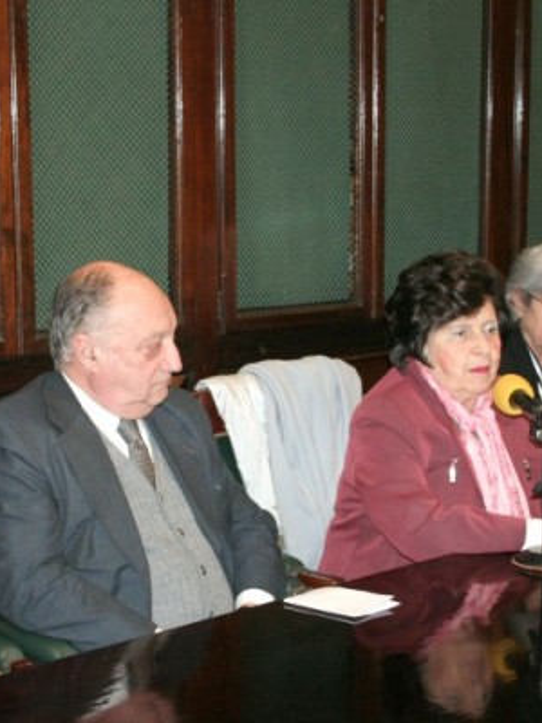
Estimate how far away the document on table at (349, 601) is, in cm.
246.3
